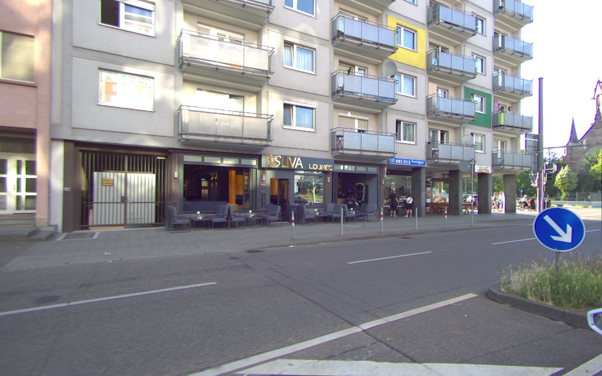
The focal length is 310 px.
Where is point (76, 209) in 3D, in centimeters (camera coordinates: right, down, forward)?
(-841, 68, 1146)

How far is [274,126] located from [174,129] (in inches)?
175

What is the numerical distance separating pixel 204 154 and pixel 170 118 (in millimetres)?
1939

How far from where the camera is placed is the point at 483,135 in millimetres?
23096

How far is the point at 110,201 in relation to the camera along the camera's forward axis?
39.5 feet

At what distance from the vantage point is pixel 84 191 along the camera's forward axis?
46.5 feet

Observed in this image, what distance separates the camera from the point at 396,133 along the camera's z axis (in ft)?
63.0

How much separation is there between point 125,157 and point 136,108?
13.9ft

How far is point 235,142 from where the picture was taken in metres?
13.3

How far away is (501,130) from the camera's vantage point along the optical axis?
24.4 m

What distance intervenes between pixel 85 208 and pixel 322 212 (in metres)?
10.0

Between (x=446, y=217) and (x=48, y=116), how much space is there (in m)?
18.9

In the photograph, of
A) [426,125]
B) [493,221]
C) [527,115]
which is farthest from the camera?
[527,115]

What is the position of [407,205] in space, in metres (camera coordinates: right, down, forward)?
(6.69, 0.93, 19.92)

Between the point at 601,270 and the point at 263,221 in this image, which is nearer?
the point at 601,270

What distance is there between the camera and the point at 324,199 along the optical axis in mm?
16262

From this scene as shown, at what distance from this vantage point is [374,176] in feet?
60.3

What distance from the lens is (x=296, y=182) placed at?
1573cm

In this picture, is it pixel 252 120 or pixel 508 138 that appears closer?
pixel 252 120

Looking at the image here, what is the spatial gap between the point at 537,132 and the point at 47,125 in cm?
3427

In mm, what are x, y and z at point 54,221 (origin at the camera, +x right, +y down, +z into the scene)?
(-8642, 1056, 10711)

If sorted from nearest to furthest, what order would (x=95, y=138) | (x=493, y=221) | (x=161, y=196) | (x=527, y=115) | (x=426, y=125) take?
(x=95, y=138) < (x=161, y=196) < (x=493, y=221) < (x=426, y=125) < (x=527, y=115)

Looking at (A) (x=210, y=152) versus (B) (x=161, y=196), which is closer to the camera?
(A) (x=210, y=152)
